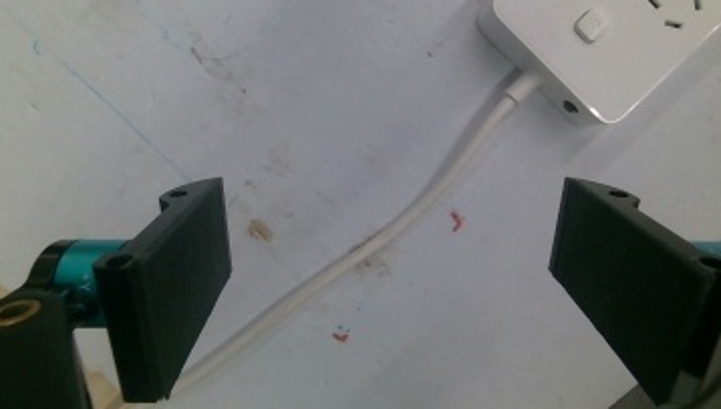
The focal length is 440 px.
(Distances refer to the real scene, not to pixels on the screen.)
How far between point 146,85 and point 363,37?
127 mm

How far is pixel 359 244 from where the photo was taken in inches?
10.04

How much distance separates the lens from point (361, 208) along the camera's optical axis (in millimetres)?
252

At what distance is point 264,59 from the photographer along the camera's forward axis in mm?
243

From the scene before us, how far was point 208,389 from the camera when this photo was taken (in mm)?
273

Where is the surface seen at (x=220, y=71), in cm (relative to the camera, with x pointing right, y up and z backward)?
(-7.9, 7.5, -24.5)

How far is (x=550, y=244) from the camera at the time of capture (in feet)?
0.82

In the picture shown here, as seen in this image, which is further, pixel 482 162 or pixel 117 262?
pixel 482 162

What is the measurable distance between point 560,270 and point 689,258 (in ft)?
0.14

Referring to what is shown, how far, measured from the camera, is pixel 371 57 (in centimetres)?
24.0

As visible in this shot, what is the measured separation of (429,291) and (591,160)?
116mm

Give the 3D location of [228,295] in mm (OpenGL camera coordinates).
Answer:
(-80, -55, -263)

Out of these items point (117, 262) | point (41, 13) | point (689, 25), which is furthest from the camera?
point (41, 13)

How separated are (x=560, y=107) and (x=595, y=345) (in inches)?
5.53

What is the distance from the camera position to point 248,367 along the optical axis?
270 mm

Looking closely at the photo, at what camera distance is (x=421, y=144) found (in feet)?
0.81

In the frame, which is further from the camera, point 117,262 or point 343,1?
point 343,1

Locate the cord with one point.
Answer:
(399,230)
